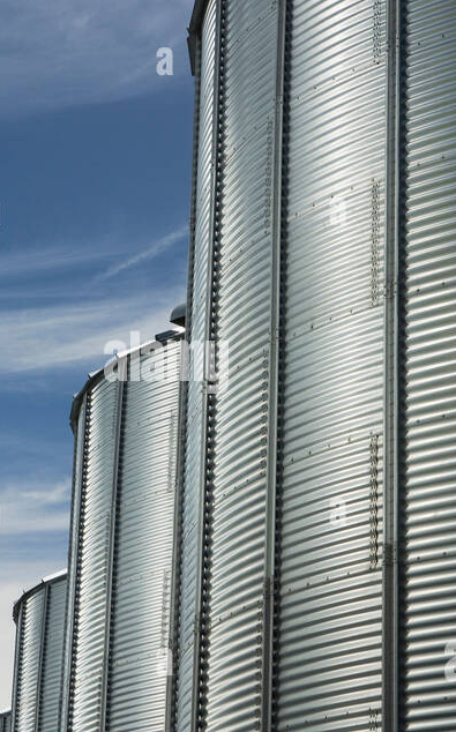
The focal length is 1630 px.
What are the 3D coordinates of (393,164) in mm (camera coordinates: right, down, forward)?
(1824, -2227, 18176)

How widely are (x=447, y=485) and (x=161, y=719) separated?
14083mm

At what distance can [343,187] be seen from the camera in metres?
19.0

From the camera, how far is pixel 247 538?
19.4 meters

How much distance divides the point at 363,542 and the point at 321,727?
2.00 meters

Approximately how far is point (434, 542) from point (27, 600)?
3115 centimetres

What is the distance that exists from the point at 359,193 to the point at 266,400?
2703mm

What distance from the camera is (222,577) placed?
20065 millimetres

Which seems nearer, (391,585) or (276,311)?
(391,585)

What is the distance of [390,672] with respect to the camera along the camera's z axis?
634 inches

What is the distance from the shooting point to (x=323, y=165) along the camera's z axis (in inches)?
770

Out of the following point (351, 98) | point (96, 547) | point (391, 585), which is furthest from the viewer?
point (96, 547)

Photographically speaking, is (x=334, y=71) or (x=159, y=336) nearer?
(x=334, y=71)

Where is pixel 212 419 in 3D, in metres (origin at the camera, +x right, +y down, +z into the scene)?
(-0.20, 0.70, 21.15)

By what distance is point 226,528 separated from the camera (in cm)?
2015

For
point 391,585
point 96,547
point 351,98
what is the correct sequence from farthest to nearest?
point 96,547, point 351,98, point 391,585

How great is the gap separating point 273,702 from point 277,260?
538cm

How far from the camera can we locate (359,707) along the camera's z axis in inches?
650

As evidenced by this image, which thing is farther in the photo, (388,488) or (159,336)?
(159,336)

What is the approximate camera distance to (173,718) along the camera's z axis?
22222 mm

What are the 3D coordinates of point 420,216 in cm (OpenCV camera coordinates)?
(207, -161, 1770)

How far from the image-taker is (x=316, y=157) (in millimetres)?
19752

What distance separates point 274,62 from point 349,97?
2126 millimetres
